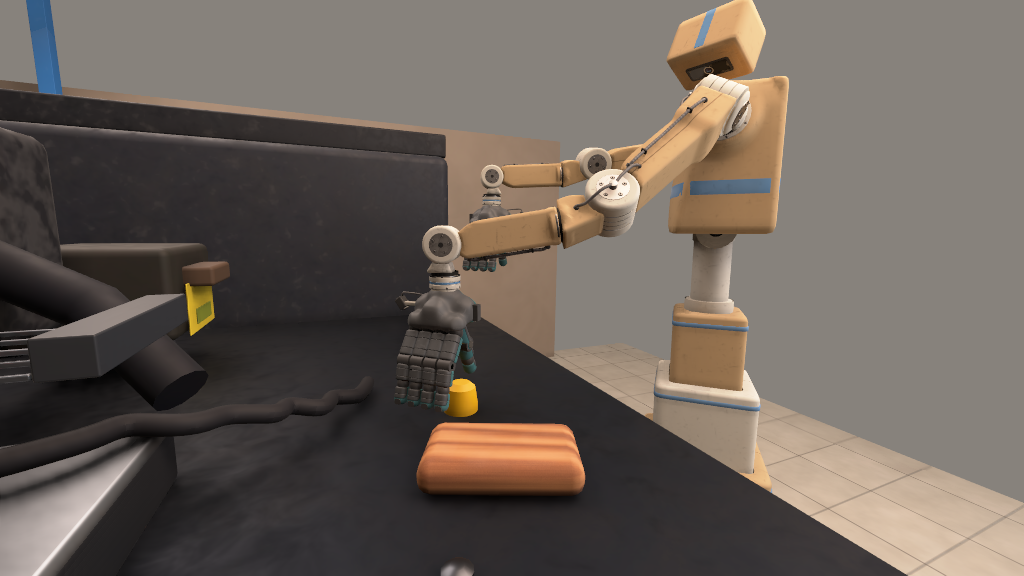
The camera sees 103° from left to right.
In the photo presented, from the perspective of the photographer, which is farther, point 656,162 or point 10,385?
point 10,385

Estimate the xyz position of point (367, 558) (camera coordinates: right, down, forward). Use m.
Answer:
(-0.164, 0.308, 0.468)

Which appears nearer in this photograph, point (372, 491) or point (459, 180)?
point (372, 491)

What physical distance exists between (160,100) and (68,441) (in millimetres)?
2656

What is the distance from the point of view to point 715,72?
104.2 centimetres

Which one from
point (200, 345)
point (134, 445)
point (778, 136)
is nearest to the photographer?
point (134, 445)

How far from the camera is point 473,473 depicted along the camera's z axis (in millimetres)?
565

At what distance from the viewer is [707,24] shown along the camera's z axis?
101.1 cm

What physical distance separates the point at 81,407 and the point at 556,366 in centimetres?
104.7

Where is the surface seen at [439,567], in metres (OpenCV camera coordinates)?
(-0.081, 0.311, 0.457)

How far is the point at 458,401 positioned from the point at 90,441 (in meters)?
0.517

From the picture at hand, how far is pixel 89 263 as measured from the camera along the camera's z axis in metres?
0.882

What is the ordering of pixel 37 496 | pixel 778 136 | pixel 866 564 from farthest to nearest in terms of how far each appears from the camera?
pixel 778 136 → pixel 866 564 → pixel 37 496

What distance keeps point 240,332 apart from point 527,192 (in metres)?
2.312

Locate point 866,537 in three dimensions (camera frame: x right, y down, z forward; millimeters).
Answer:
(1290, 908, 1496)

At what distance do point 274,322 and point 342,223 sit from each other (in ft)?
1.507

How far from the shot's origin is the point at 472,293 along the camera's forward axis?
126.25 inches

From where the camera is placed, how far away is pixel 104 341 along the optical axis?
0.335 meters

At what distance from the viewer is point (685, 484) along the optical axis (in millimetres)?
613

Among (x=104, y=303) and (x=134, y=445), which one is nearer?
(x=134, y=445)

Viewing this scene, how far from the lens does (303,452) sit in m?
0.686

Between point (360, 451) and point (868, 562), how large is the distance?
2.298ft

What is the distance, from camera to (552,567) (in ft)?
1.506
